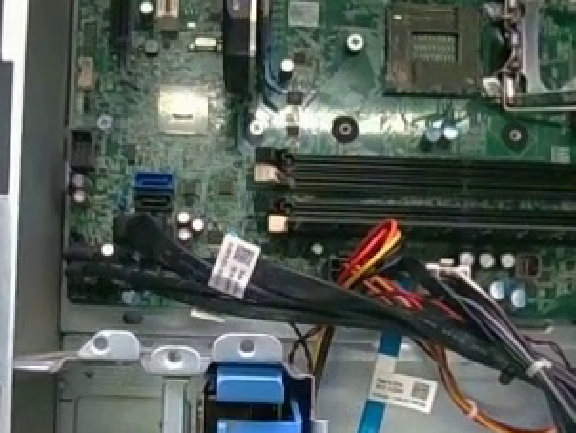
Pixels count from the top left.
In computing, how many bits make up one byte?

Eight

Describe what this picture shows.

It shows the inside of an open computer case, with a green circuit board, long memory slots, an empty processor socket and bundles of cables.

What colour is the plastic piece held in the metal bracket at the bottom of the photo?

Blue

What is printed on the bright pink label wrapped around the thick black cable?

The label is white, not pink.

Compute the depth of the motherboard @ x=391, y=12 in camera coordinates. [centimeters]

35.2 centimetres

